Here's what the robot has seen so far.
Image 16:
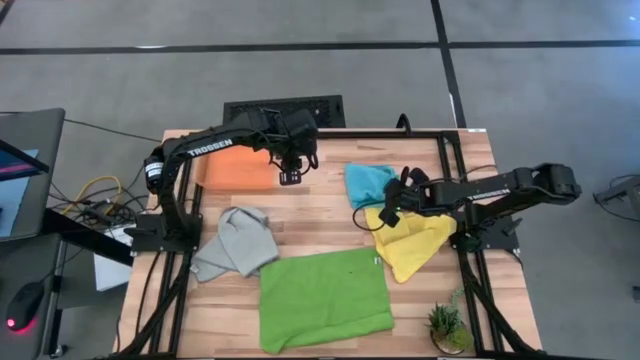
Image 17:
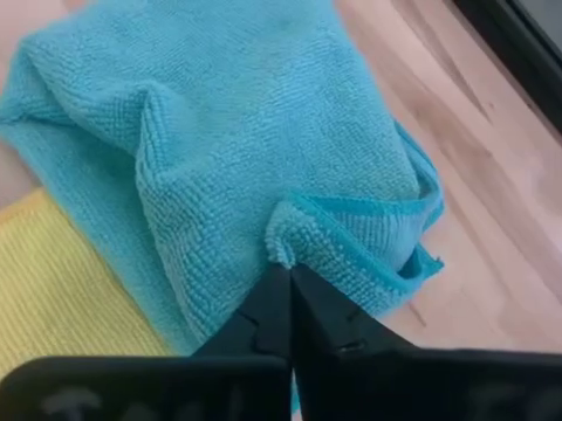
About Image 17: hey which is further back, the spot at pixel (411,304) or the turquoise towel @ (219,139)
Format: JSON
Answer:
{"estimate": "spot at pixel (411,304)"}
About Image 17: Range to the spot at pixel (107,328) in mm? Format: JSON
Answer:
{"estimate_mm": 128}
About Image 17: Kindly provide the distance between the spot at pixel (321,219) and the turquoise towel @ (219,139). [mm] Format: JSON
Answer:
{"estimate_mm": 43}
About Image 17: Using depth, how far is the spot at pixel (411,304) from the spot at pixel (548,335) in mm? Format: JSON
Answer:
{"estimate_mm": 87}
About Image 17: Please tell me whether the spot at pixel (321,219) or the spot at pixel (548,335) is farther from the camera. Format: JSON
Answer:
{"estimate": "spot at pixel (548,335)"}
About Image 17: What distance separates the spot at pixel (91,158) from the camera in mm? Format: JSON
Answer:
{"estimate_mm": 140}
